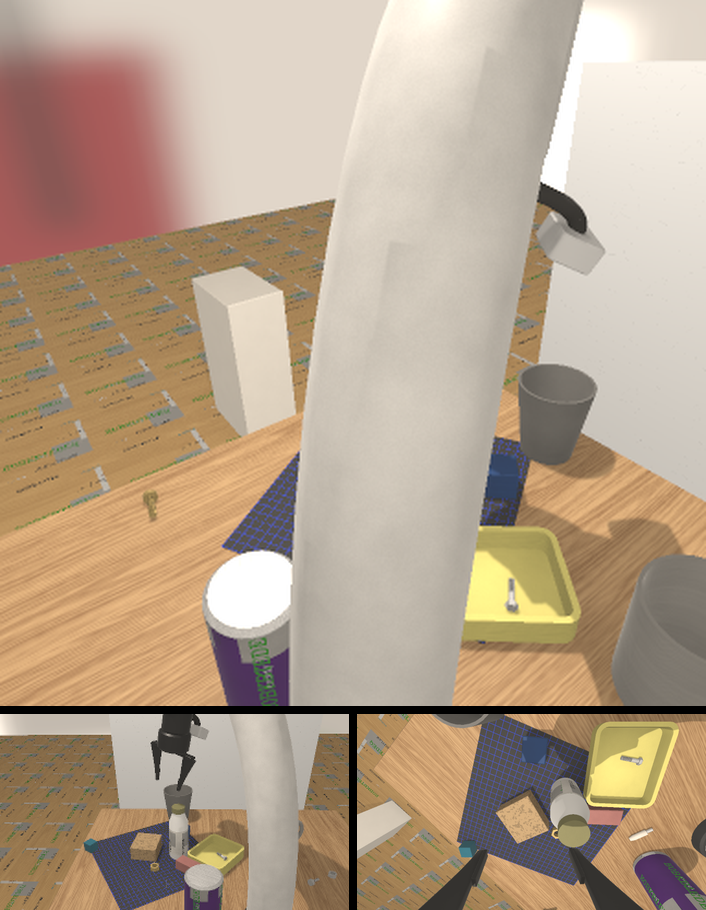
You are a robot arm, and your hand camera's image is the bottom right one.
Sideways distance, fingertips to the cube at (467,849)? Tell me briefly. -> 118 millimetres left, roughly.
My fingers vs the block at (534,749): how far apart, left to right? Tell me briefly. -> Roughly 10 millimetres right.
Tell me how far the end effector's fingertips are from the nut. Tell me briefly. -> Around 193 millimetres, I'd say.
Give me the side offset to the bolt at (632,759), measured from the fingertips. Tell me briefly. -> Roughly 150 millimetres right.
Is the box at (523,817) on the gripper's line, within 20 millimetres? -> no
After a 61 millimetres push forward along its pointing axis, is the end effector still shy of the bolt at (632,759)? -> yes
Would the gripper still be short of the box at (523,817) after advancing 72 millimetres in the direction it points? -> yes
